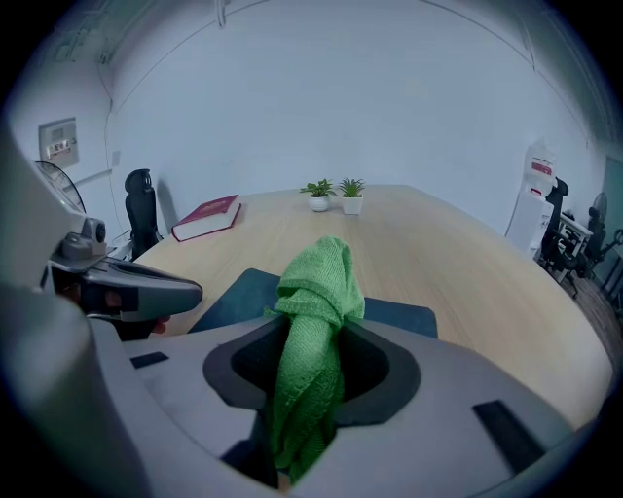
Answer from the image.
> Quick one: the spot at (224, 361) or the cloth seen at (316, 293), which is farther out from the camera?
Of the cloth seen at (316, 293) and the spot at (224, 361), the one with the larger depth is the cloth seen at (316, 293).
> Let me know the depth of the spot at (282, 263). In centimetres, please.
From the lens, the spot at (282, 263) is about 22.3 centimetres away.
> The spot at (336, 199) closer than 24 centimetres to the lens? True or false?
False.
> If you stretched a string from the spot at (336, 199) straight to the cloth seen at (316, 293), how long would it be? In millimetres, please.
The distance of the spot at (336, 199) from the cloth seen at (316, 293) is about 475 millimetres.
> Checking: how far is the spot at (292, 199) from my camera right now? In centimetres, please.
The camera sees the spot at (292, 199) at a depth of 57.6 centimetres.
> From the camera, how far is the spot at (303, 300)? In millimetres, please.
The range from the camera to the spot at (303, 300) is 87 millimetres.
